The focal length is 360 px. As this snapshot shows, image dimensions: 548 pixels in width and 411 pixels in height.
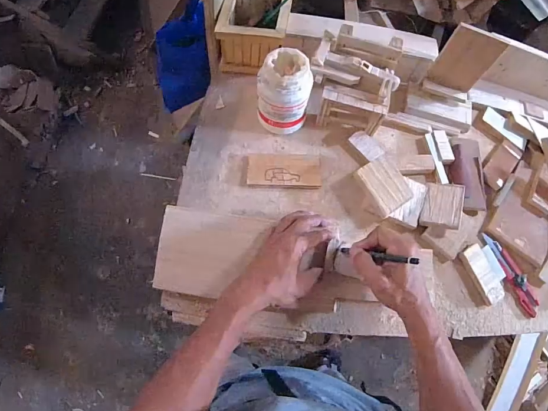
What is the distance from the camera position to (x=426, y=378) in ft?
1.220

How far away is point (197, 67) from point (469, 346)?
1.516 metres

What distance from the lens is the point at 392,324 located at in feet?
1.615

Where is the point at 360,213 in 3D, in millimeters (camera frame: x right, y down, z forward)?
(132, 12, 544)

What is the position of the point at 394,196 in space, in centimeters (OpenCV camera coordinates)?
(17.6, -1.2, 51.2)

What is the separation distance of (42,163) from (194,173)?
4.519 ft

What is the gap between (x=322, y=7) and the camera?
100.2 cm

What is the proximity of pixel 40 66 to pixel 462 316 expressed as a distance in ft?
6.836

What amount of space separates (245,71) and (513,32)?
1.041 m

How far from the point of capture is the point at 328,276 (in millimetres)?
490

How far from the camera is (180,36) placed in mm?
659

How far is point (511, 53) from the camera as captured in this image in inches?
21.05

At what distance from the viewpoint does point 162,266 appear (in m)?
0.495

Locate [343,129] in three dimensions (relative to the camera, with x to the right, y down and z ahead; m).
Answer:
(0.112, -0.125, 0.578)

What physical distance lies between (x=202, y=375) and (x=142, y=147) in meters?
1.345

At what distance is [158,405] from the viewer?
325 mm

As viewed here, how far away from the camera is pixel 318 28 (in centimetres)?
56.0
